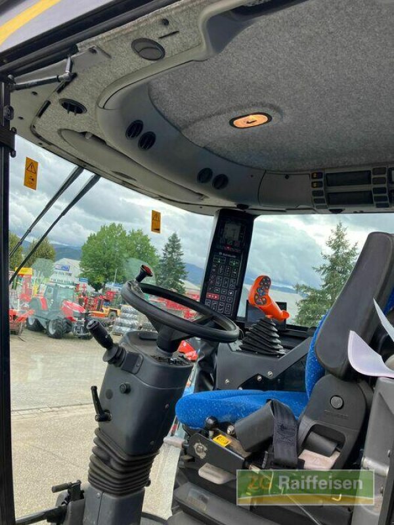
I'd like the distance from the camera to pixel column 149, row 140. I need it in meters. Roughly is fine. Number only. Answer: 2.3
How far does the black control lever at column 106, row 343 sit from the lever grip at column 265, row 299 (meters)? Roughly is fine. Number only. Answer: 0.8
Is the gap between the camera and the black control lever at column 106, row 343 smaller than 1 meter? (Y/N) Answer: N
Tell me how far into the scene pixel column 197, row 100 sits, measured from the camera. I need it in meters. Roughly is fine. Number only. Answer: 2.2
